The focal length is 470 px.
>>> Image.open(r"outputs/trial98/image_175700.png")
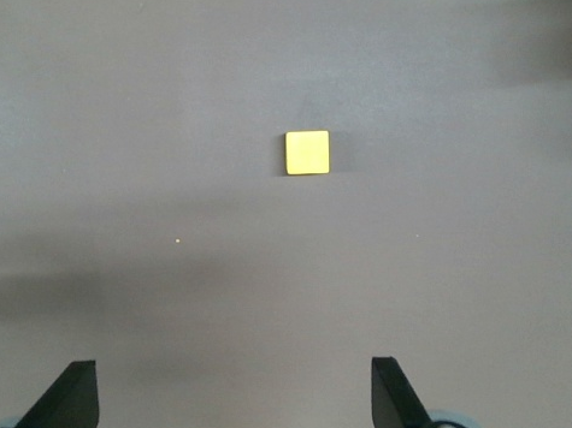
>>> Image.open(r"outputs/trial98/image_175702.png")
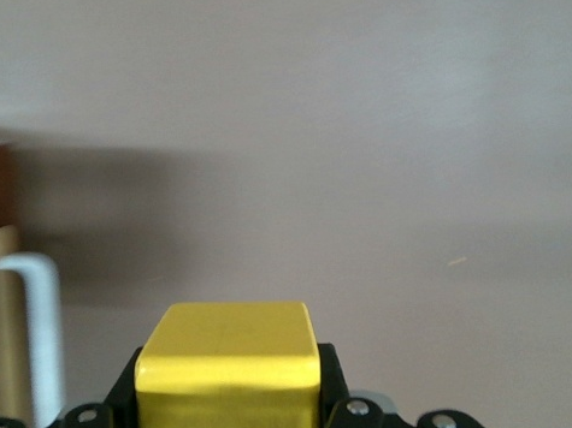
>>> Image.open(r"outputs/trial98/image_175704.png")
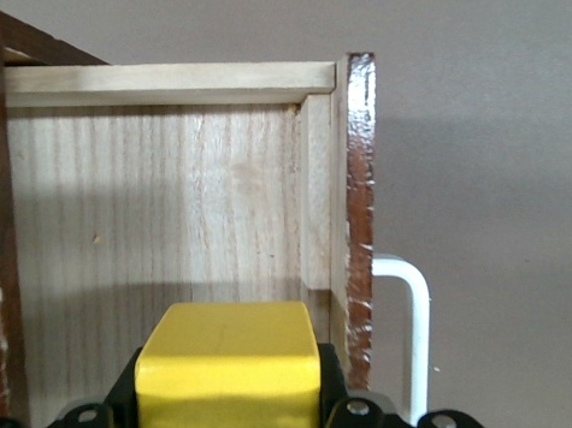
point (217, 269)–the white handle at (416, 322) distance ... 3.5 inches
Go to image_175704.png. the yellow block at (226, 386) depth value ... 4.9 inches
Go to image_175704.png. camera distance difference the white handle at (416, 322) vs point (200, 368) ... 3.1 inches
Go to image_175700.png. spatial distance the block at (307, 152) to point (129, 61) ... 9.8 inches
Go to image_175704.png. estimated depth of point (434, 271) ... 13.8 inches
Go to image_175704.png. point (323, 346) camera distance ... 6.2 inches
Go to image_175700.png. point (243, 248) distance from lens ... 24.0 inches
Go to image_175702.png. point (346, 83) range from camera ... 17.6 inches
